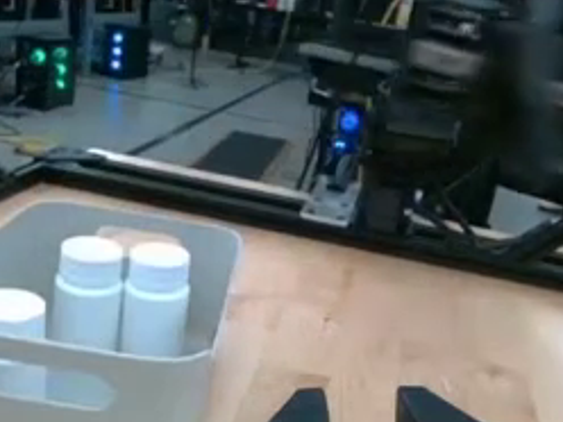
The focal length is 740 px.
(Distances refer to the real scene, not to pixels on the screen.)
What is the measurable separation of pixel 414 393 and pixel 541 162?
23.2 centimetres

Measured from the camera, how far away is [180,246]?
0.457 m

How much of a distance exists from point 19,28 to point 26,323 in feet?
12.620

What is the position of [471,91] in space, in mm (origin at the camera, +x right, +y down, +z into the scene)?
(90, -56, 354)

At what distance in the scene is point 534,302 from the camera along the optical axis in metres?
0.686

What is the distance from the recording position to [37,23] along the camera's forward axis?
3937 millimetres

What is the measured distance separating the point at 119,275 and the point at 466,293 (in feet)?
1.182

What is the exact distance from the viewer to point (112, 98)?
4251 millimetres

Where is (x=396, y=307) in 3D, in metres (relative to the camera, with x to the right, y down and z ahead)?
(0.097, 0.083, 0.618)

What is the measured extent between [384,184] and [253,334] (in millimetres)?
281

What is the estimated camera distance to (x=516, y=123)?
0.328 metres

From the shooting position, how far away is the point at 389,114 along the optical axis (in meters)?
0.716

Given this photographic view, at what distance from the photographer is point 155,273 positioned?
16.96 inches

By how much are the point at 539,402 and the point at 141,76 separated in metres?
4.409

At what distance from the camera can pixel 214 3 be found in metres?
4.461

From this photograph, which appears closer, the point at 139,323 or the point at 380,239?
the point at 139,323

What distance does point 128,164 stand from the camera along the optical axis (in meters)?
0.858

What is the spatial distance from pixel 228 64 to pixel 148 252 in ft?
13.771

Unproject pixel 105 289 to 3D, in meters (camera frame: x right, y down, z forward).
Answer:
(-0.104, 0.047, 0.432)
